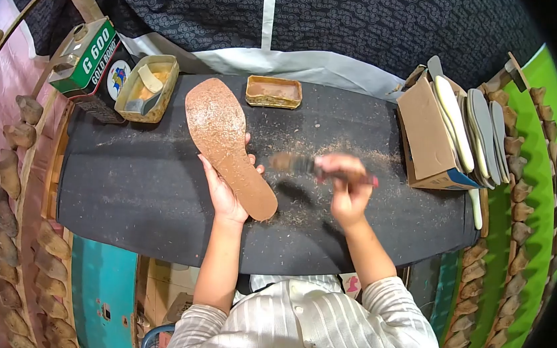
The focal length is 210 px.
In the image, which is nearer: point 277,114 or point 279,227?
point 279,227

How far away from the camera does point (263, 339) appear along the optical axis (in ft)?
0.61

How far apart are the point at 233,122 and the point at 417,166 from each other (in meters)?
0.43

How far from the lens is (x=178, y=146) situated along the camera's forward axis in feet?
1.46

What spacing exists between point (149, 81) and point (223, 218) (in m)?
0.42

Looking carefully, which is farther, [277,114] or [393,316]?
[277,114]

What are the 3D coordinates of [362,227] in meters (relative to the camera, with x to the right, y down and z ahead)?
(0.132, 0.082, 0.295)

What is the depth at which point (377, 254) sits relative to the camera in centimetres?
31.9

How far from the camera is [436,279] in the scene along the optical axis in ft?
2.28

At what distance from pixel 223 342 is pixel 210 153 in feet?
0.87

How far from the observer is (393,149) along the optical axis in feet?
1.77

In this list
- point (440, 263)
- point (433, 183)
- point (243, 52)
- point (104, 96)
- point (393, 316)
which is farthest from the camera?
point (440, 263)

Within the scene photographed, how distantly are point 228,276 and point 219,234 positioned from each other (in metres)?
0.09

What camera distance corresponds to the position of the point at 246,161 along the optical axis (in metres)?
0.31

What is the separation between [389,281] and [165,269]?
128.8 centimetres

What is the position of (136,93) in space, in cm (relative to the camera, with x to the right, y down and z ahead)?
(-36.2, -21.3, 41.2)

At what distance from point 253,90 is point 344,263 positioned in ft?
1.49

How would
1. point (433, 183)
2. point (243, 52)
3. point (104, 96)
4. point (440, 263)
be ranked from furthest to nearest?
point (440, 263) → point (243, 52) → point (433, 183) → point (104, 96)

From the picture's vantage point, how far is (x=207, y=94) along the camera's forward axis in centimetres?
28.6

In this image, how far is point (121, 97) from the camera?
35.8 centimetres

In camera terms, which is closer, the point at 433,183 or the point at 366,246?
the point at 366,246

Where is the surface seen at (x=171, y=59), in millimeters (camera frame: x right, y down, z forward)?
(-255, -285, 399)

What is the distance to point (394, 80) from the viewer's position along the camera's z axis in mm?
668
